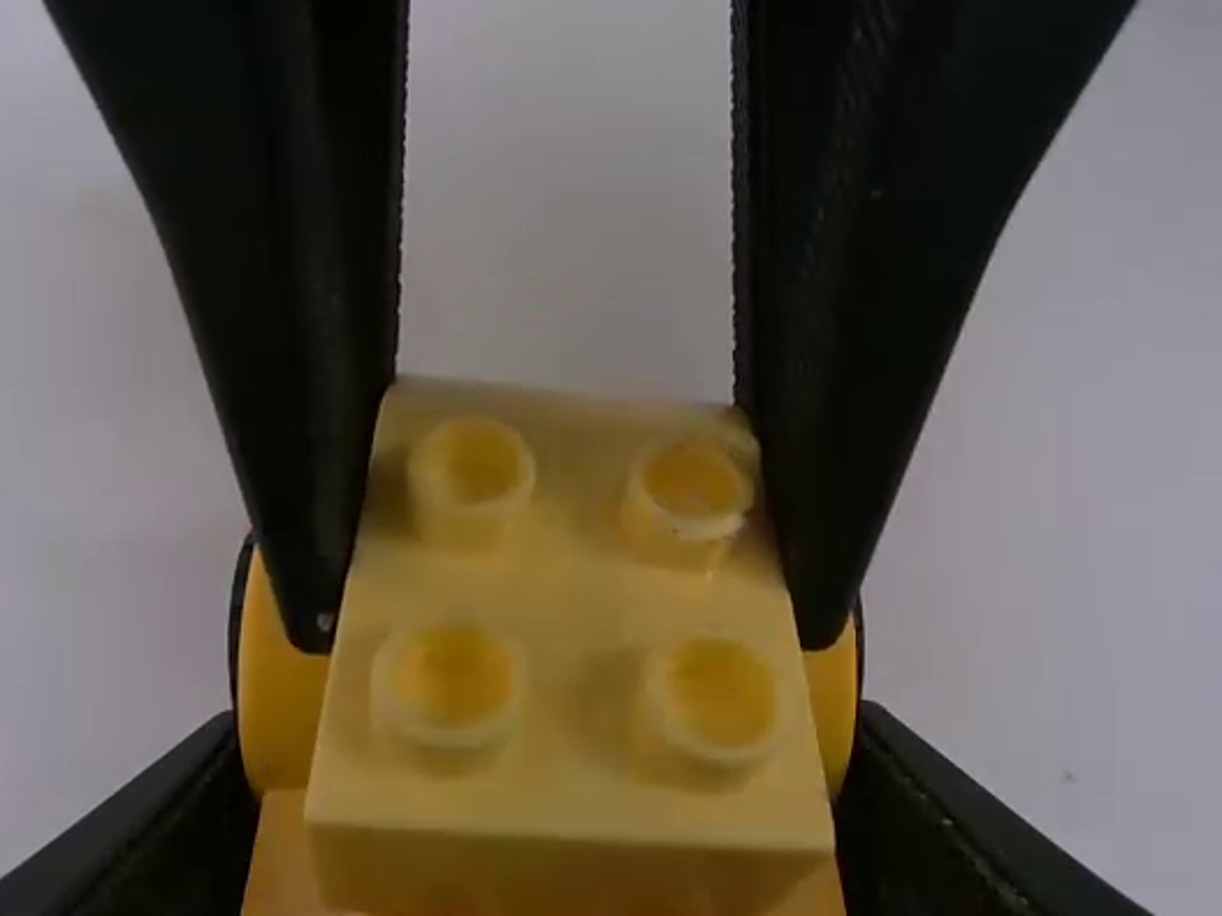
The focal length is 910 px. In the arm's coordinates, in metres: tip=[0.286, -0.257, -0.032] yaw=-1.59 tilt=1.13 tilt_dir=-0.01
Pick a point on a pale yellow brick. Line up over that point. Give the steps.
Pale yellow brick: pixel (564, 794)
Where the gripper would land: (546, 761)
Gap right in the picture ~ 0.002 m
Gap up in the picture ~ -0.013 m
Picture right, in the arm's axes = (cos(yaw), sin(yaw)) = (cos(-1.59), sin(-1.59)) = (-0.019, -1.000)
Picture up, in the arm's axes = (-sin(yaw), cos(yaw)) = (1.000, -0.019)
Move = gap right * picture right + gap up * picture up = 0.002 * (-0.019, -1.000) + (-0.013) * (1.000, -0.019) = (-0.013, -0.002) m
Goal = tip + move = (0.286, -0.257) + (-0.013, -0.002) = (0.273, -0.259) m
Distance to move = sqrt((-0.013)**2 + (-0.002)**2) = 0.013 m
Lined up to begin with (within 0.02 m)? 0.013 < 0.02, so yes
